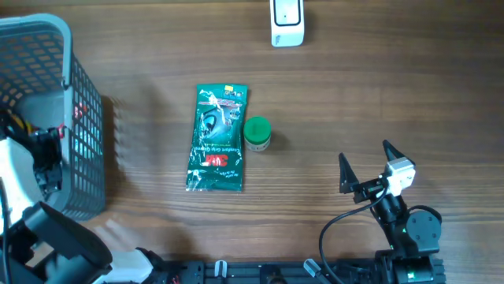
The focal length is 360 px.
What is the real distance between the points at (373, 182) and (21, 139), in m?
0.610
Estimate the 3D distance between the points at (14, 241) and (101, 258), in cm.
10.1
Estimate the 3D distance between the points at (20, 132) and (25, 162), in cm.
7.1
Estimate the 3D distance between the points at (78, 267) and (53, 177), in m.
0.336
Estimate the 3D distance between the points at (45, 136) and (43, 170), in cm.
7.4
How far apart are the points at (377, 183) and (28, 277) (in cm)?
56.6
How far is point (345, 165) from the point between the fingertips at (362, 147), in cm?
6.5
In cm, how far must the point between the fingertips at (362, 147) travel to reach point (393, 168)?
7.8
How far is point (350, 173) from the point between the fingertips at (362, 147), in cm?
8.0
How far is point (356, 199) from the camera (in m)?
0.714
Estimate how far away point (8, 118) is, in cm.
63.7
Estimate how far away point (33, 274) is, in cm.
42.3
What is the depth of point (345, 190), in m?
0.702
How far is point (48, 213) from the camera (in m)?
0.417
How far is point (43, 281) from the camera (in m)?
0.429
